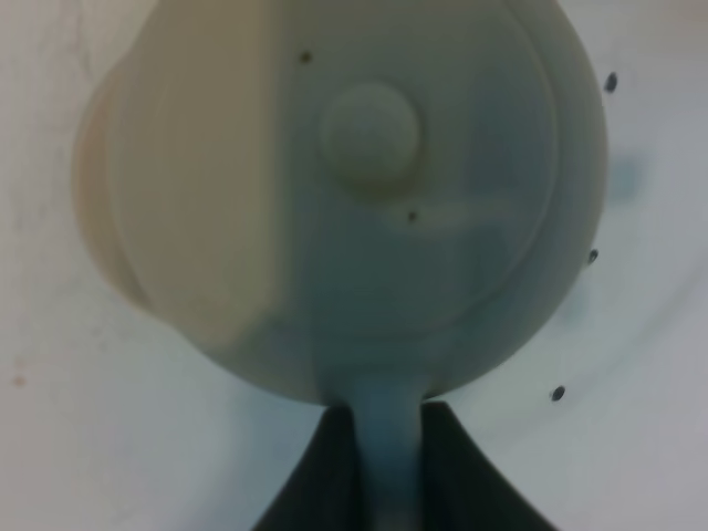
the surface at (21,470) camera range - 23.8 cm.
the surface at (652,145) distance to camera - 29.8 cm.
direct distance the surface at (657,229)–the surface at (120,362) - 24.8 cm.
